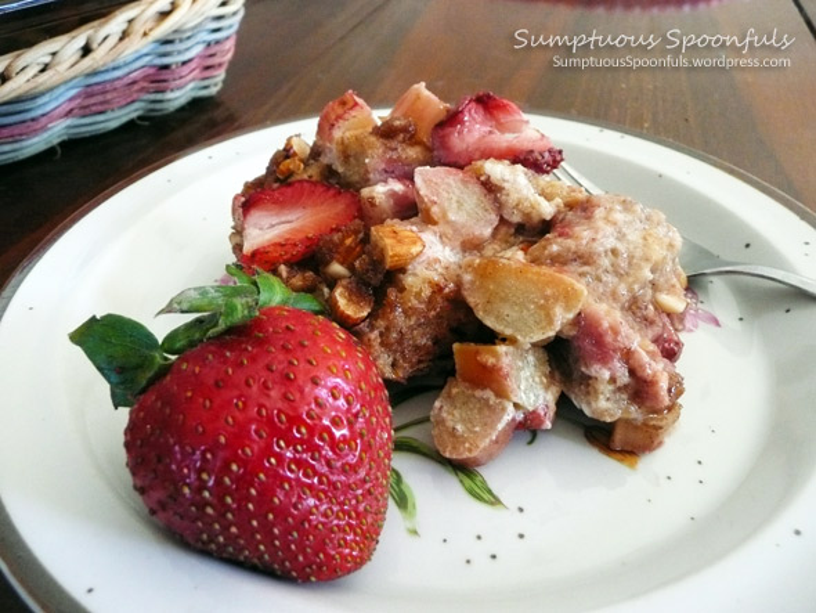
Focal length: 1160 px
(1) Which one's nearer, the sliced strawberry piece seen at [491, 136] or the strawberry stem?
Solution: the strawberry stem
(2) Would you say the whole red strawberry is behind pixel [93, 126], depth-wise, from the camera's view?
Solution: no
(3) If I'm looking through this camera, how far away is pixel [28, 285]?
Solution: 23.5 centimetres
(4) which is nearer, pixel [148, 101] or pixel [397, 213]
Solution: pixel [397, 213]
